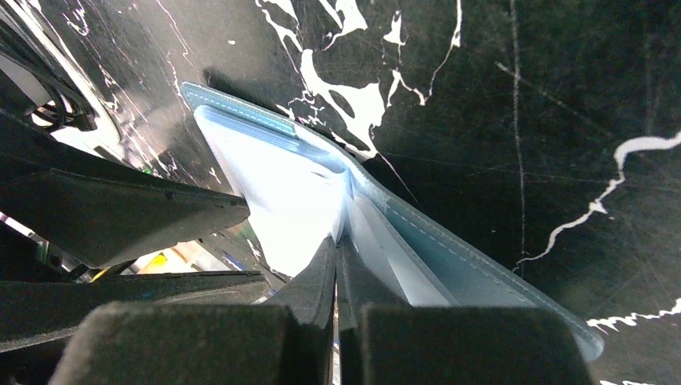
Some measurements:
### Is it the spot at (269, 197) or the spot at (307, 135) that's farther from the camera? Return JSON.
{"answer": "spot at (269, 197)"}

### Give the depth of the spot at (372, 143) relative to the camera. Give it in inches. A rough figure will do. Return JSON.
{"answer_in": 4}

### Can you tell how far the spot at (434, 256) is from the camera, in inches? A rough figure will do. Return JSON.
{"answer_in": 4}

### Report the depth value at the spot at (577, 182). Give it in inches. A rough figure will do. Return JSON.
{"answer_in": 3}

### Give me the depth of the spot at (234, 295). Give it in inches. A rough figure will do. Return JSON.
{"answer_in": 5}

